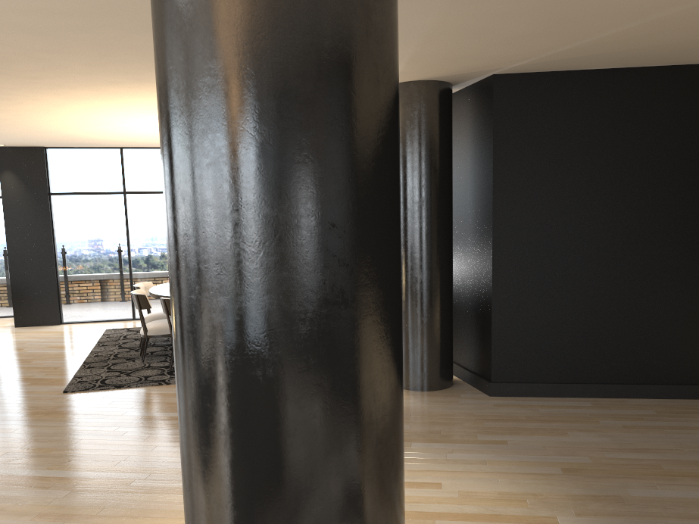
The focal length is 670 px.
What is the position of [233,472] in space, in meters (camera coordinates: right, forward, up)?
(-0.37, 2.10, -0.67)

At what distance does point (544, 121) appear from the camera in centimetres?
559

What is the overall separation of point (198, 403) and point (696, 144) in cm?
486

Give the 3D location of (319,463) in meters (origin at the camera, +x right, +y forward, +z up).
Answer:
(-0.10, 2.16, -0.66)

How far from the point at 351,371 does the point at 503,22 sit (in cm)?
278

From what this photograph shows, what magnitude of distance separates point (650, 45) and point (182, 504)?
4.34 meters

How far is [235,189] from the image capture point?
2.04m

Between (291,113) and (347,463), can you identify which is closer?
(291,113)

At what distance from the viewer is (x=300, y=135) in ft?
6.81

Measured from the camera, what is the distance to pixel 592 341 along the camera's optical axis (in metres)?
5.65

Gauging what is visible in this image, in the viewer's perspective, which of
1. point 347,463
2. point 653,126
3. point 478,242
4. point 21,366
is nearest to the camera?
point 347,463

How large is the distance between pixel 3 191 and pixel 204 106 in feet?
31.3

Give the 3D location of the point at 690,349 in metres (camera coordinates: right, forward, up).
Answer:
(2.87, 5.53, -0.73)

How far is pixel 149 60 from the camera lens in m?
4.92

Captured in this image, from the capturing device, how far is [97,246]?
10.7m

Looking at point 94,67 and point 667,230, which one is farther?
point 667,230

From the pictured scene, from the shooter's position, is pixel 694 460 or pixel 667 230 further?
pixel 667 230

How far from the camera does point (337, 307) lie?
2169 mm

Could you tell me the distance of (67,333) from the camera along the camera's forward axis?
9.73 metres

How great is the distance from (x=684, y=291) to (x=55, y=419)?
5.31 meters

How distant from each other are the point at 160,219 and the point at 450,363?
640 centimetres

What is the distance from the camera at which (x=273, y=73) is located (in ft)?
6.68

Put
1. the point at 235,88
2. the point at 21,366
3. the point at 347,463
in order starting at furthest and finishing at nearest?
the point at 21,366 → the point at 347,463 → the point at 235,88
